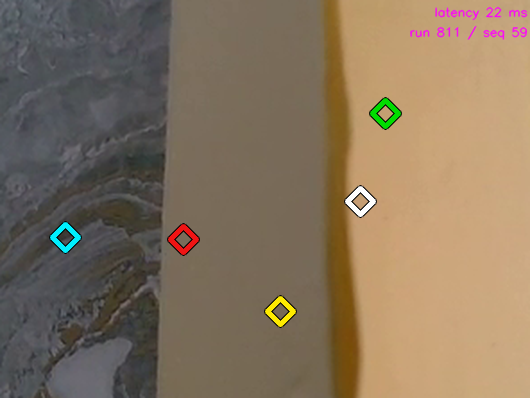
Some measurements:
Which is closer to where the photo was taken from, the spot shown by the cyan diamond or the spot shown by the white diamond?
the spot shown by the white diamond

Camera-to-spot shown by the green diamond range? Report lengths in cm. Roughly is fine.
around 7 centimeters

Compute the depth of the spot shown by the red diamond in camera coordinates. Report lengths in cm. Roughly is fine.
around 7 centimeters

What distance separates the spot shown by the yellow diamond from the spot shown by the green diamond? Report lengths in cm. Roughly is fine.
around 2 centimeters

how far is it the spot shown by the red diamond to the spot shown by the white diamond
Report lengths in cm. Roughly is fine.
around 2 centimeters

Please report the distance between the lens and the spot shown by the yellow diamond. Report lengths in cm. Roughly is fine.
around 6 centimeters

